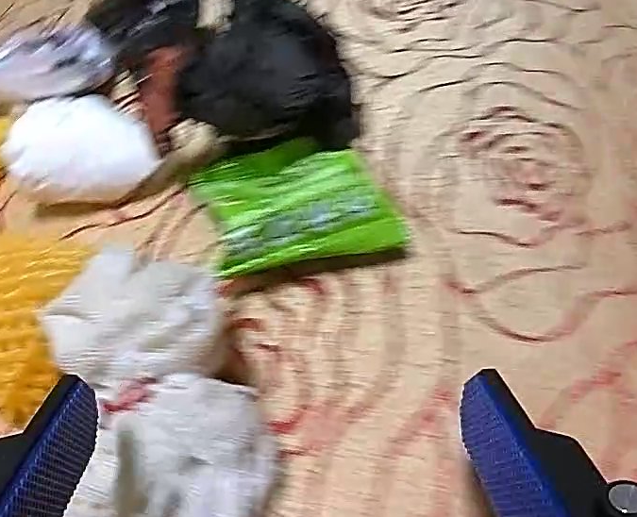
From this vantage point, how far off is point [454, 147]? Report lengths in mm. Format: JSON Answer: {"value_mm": 219}
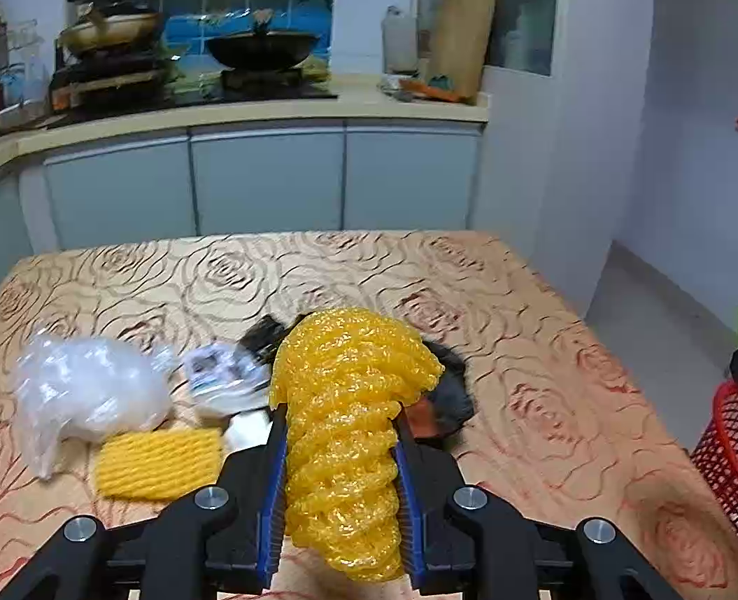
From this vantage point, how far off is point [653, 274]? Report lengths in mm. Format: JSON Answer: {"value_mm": 1978}
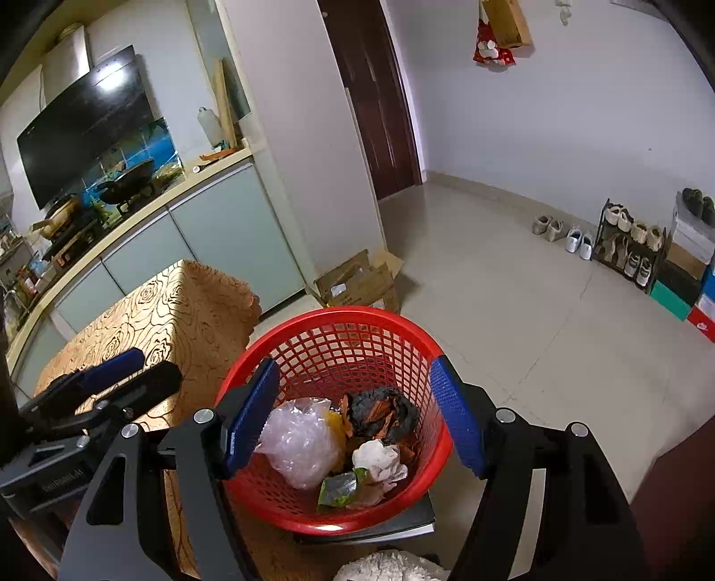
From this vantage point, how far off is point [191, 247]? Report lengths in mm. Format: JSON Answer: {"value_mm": 947}
